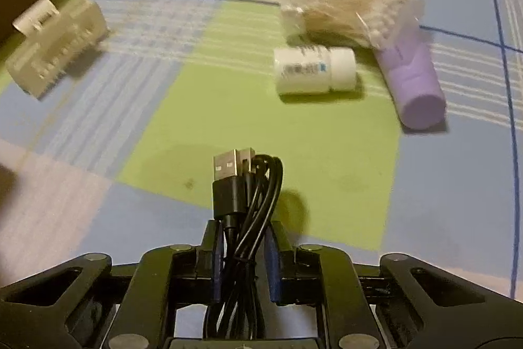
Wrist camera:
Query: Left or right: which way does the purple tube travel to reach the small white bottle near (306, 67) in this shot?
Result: left
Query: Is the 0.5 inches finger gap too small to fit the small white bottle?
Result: yep
